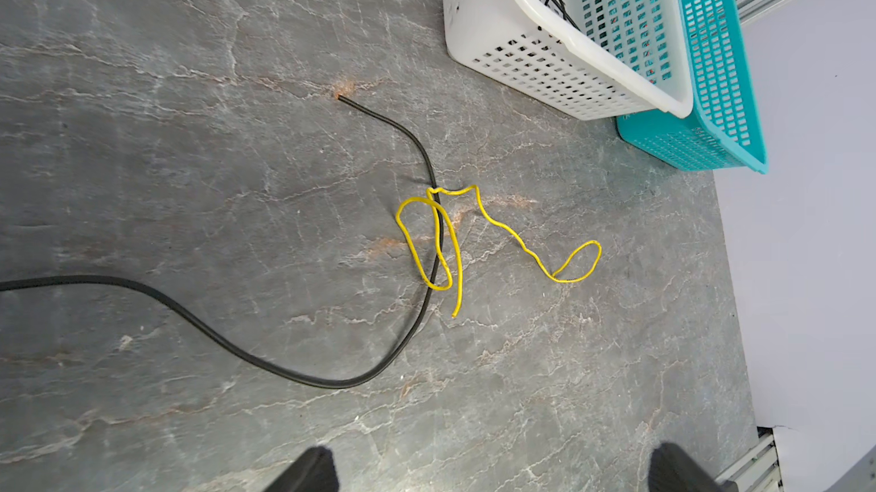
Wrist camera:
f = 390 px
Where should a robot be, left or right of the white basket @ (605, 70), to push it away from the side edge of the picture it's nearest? right
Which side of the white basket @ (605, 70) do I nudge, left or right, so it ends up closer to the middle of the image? right
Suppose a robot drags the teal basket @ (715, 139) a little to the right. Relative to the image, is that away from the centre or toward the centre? away from the centre
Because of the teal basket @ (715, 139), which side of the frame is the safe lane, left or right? left
